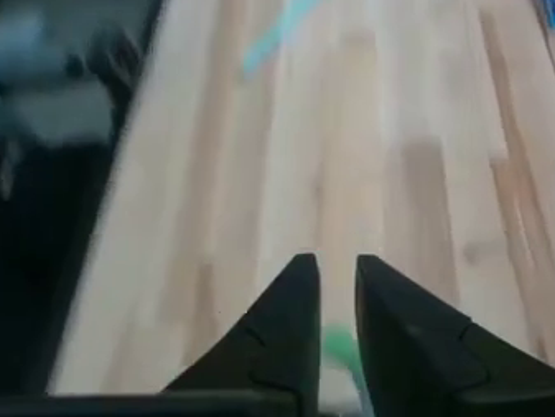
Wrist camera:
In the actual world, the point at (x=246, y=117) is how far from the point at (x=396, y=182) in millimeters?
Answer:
149
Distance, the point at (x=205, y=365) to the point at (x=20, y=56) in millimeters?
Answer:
914
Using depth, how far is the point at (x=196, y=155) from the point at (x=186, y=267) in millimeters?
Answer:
104
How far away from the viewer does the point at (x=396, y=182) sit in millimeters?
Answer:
378
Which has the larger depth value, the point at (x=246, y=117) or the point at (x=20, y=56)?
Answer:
point at (x=20, y=56)
